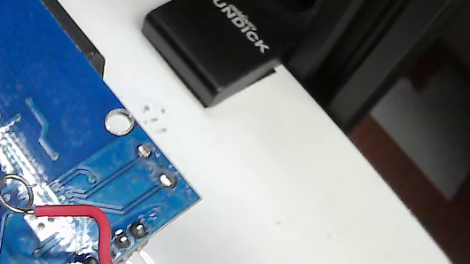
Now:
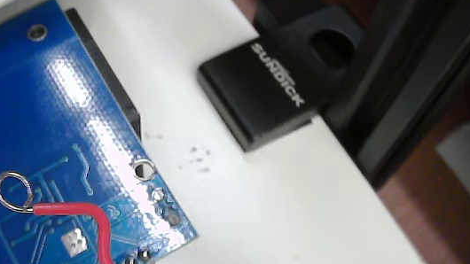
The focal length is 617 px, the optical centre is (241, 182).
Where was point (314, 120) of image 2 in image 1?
[277, 69]
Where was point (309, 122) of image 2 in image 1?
[273, 72]
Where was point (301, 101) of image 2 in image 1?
[266, 47]
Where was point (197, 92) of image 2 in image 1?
[144, 45]
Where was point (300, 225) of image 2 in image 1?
[278, 186]
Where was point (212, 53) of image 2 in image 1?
[156, 3]
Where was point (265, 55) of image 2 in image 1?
[220, 0]
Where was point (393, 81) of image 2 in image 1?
[378, 15]
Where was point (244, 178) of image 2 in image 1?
[209, 138]
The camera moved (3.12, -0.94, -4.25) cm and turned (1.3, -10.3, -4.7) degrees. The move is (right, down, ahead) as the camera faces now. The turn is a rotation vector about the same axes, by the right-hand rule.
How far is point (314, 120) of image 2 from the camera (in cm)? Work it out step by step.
Same point in image 1: (277, 69)
Lens distortion: small
With the camera's turn undone = (277, 69) rotated by (-1.3, 10.3, 4.7) degrees = (399, 88)
Disparity in x = 399 − 314 = 85 px
Pixels from centre = 399 − 241 = 158 px
Depth = (focal length × move right − pixels from centre × move ahead) ÷ disparity = (617 × 3.12 − 158 × (-4.25)) ÷ 85 = (1925.04 − (-671.5)) ÷ 85 = 2596.54 ÷ 85 = 30.5 cm
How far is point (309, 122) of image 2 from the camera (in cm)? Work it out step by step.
Same point in image 1: (273, 72)
Lens distortion: small
With the camera's turn undone = (273, 72) rotated by (-1.3, 10.3, 4.7) degrees = (395, 91)
Disparity in x = 395 − 309 = 86 px
Pixels from centre = 395 − 241 = 154 px
Depth = (focal length × move right − pixels from centre × move ahead) ÷ disparity = (617 × 3.12 − 154 × (-4.25)) ÷ 86 = (1925.04 − (-654.5)) ÷ 86 = 2579.54 ÷ 86 = 30.0 cm
